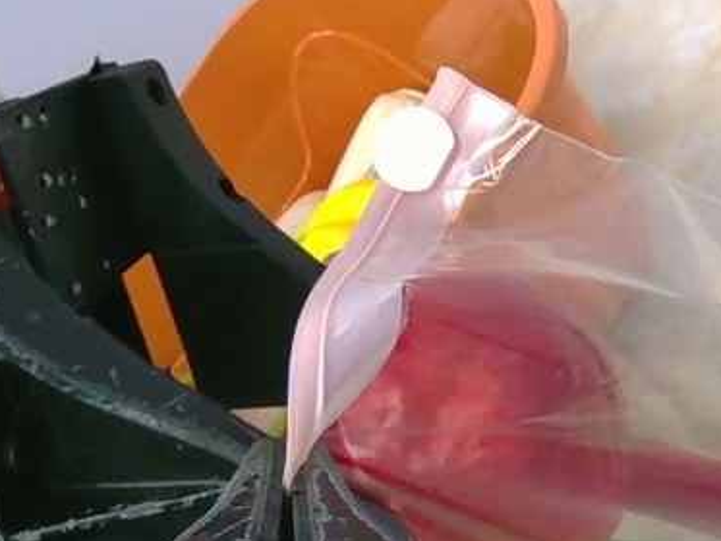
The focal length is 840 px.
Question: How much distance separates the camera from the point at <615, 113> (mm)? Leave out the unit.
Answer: 528

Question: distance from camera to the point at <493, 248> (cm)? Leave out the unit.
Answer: 16.7

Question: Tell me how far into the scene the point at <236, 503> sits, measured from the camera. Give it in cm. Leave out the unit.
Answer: 10.6

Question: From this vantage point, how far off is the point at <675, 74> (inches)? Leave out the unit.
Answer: 20.3

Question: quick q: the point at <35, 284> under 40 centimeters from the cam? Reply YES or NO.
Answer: YES

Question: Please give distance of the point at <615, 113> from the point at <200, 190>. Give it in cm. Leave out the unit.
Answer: 37.4

